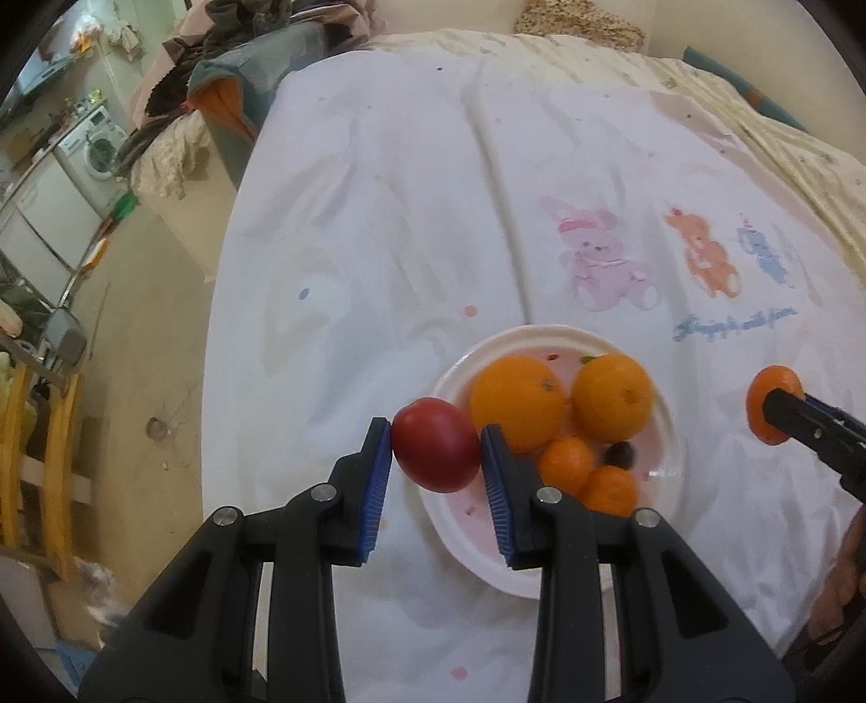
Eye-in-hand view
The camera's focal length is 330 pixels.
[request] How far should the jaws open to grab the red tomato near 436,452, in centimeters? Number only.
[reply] 3
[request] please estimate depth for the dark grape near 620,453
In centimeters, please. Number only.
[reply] 21
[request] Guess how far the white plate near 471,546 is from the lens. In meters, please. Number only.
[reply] 0.17
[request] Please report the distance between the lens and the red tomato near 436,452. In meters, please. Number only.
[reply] 0.11
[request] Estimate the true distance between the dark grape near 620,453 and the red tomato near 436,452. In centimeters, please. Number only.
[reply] 17
